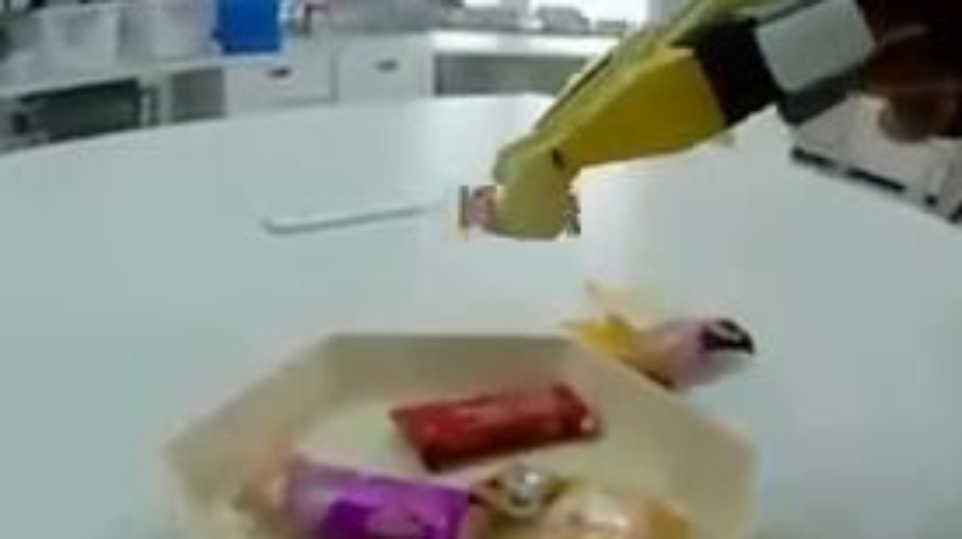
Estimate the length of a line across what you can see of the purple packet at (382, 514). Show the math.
Actual size ~ 6.7 cm
Endpoints: (280, 496), (466, 529)
Size in pixels = sqrt((466 - 280)**2 + (529 - 496)**2) = 189 px
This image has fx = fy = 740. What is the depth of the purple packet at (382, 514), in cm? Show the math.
Depth = focal length * actual size / size in pixels = 740 * 6.7 / 189 = 26.2 cm
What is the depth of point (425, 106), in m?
1.187
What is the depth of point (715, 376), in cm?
39.8
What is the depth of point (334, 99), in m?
2.422
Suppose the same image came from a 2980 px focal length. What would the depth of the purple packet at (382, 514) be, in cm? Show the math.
Depth = focal length * actual size / size in pixels = 2980 * 6.7 / 189 = 105.6 cm
